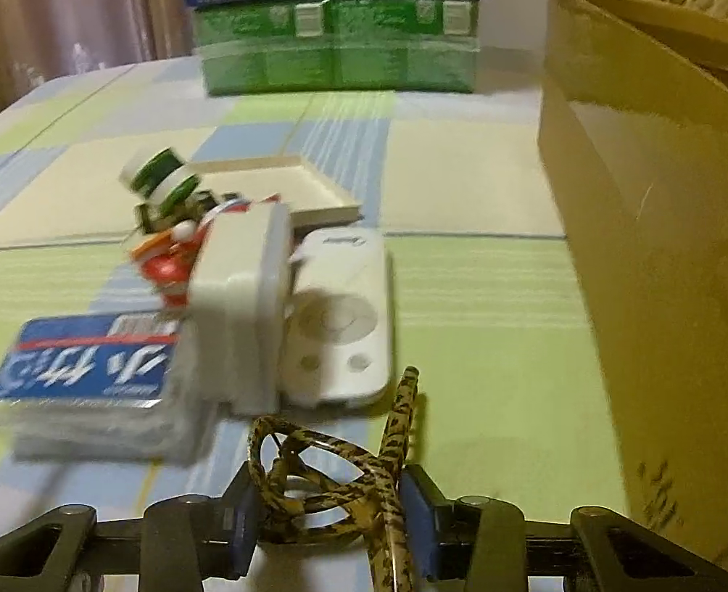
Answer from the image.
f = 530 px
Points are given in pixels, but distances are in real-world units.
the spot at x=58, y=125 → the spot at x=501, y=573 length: 60.2 cm
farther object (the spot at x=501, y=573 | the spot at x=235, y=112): the spot at x=235, y=112
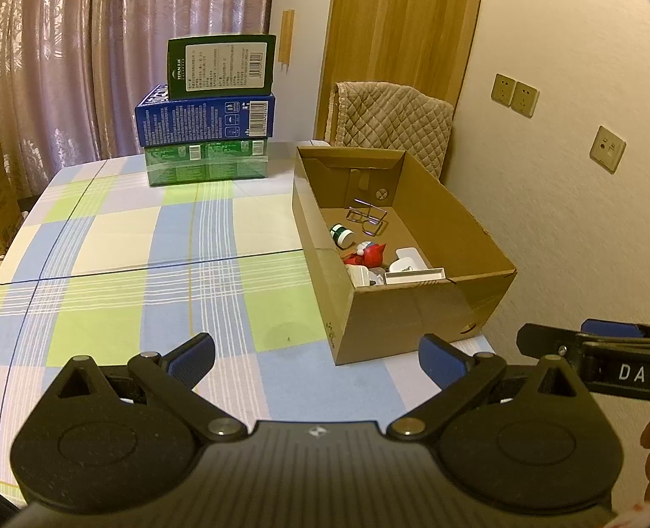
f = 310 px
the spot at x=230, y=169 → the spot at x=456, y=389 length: 64.6 cm
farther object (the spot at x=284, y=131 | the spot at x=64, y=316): the spot at x=284, y=131
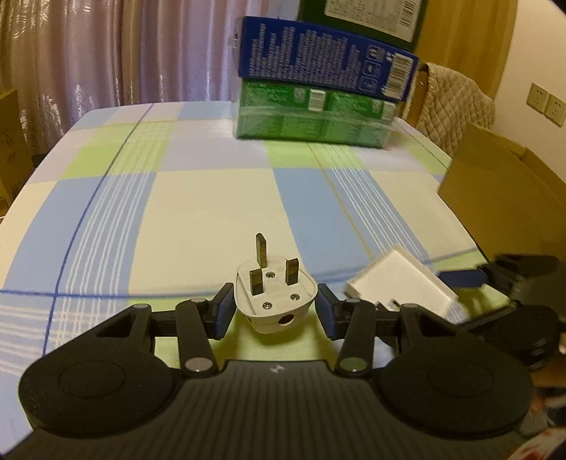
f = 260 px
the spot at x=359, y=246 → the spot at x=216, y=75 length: 123.5 cm
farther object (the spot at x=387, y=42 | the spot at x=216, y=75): the spot at x=216, y=75
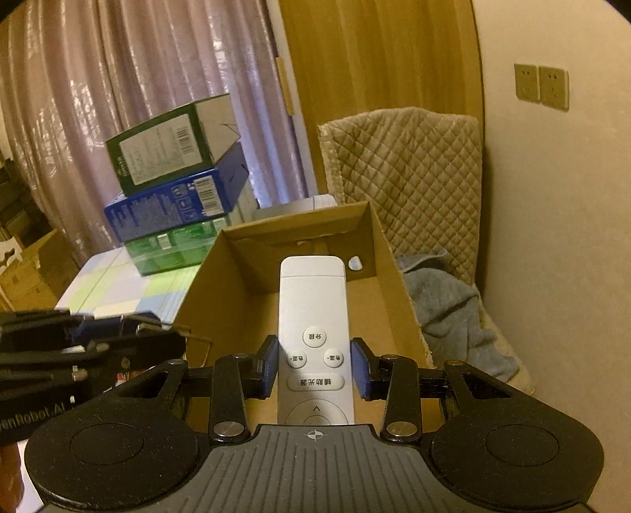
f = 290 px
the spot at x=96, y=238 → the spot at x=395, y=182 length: 186.0 cm
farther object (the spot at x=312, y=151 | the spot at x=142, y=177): the spot at x=312, y=151
